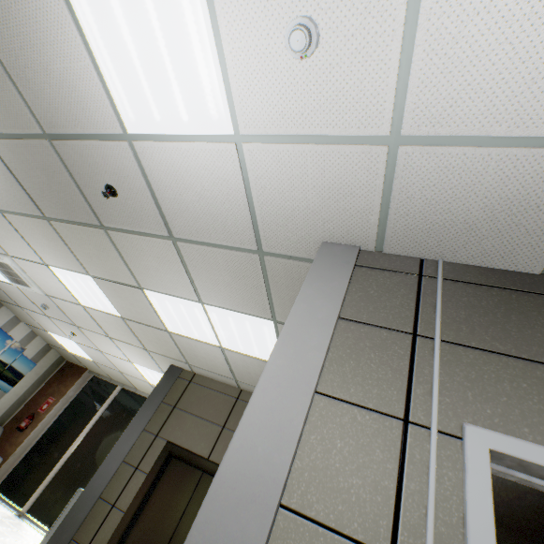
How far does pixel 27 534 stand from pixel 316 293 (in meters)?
7.92

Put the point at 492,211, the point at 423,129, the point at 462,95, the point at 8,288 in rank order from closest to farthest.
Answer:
the point at 462,95, the point at 423,129, the point at 492,211, the point at 8,288

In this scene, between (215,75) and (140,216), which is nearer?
(215,75)

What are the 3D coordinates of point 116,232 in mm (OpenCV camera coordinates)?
(-1765, -443, 3425)

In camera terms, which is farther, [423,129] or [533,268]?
[533,268]

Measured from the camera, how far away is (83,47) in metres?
2.05

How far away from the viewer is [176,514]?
4154 mm

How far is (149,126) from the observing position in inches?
89.5

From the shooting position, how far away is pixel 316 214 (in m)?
2.22

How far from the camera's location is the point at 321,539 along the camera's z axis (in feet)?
3.59

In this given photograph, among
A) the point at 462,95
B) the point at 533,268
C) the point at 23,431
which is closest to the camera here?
the point at 462,95

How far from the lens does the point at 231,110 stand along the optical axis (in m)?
1.96

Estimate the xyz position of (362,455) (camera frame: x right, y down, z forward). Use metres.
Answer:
(0.39, 0.80, 1.28)

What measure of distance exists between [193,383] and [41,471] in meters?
5.59

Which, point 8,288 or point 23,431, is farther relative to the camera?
point 23,431

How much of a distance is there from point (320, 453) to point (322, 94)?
1.82 meters

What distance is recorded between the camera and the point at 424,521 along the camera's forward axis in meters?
1.09

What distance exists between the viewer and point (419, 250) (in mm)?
2089

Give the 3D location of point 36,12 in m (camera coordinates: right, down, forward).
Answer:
(-1.55, -1.70, 2.02)

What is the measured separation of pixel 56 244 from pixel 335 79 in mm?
4307

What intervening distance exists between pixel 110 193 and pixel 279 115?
1967 millimetres

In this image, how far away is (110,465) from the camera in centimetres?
461

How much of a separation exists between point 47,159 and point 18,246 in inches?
104
